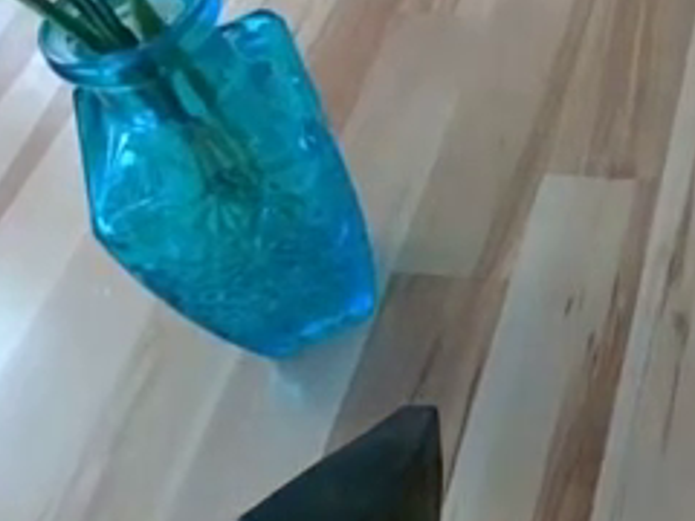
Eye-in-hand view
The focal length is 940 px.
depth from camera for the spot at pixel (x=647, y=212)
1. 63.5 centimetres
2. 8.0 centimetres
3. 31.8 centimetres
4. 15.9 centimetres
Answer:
3
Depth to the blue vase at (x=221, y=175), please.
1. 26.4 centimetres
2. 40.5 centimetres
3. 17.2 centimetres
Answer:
1
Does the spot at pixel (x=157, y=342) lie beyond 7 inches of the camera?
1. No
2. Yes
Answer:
2
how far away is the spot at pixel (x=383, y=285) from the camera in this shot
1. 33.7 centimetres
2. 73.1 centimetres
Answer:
1
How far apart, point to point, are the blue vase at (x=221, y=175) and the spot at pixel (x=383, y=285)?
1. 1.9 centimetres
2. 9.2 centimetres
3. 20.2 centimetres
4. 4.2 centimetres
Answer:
2
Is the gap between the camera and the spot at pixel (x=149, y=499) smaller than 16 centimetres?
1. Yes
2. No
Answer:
2
